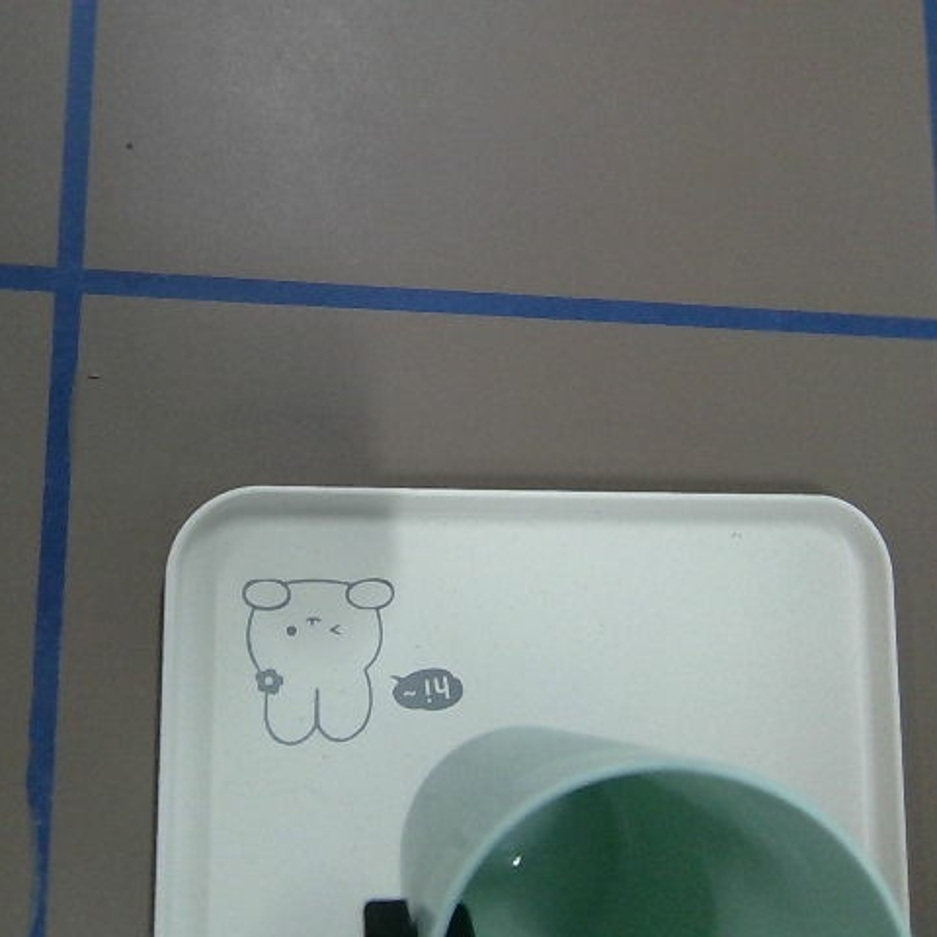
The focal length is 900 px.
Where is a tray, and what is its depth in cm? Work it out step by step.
Position in the image: (651, 588)
Edge pixels: (162, 712), (896, 712)
Size in the image = 896 − 162 = 734 px
Actual size ≈ 29.8 cm
Distance from the camera = focal length × actual size / size in the image = 900 × 29.8 / 734 = 36.5 cm
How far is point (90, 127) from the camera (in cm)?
34.8
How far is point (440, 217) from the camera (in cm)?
36.7
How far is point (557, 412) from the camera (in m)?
0.366
